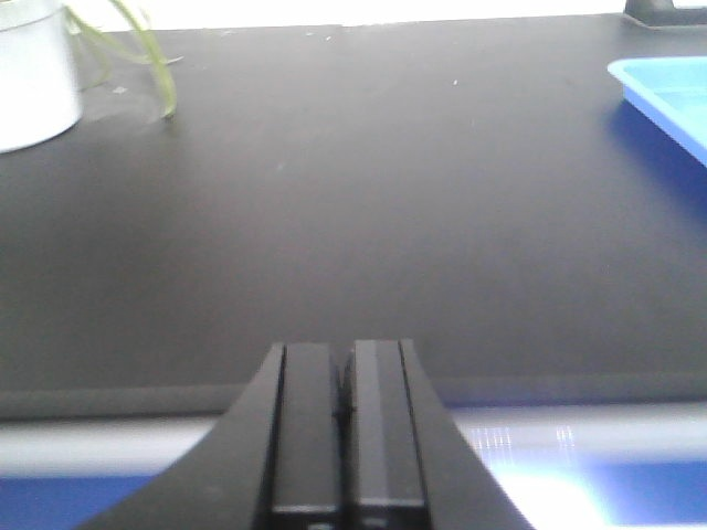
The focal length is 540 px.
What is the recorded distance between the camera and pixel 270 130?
0.55 metres

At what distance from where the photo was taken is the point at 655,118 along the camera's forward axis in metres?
0.51

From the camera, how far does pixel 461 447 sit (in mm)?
83

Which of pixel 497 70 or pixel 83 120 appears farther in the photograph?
pixel 497 70

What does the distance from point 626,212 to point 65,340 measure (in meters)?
0.39

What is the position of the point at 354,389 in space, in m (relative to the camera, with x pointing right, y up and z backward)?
(0.002, -0.027, -0.101)

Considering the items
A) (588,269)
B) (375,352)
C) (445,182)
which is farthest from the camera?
(445,182)

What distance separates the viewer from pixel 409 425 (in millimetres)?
90

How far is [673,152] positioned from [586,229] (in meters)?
0.16

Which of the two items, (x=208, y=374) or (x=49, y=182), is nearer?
(x=208, y=374)

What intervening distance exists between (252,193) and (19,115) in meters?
0.25

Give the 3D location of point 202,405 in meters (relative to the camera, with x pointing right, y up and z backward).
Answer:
(-0.074, -0.085, -0.283)

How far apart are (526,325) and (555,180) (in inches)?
7.01

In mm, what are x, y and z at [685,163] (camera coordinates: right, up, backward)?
(287, 66, -461)

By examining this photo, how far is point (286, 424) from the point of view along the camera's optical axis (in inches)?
3.67

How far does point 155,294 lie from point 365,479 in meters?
0.30

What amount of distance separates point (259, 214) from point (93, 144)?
0.23 metres

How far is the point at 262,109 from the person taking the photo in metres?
0.60

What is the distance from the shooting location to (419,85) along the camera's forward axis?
2.105 feet

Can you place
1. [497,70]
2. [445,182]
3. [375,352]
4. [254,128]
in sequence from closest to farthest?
[375,352]
[445,182]
[254,128]
[497,70]

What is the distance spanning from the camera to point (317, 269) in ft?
1.19

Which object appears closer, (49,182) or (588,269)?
(588,269)

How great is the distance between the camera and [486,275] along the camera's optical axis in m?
0.35
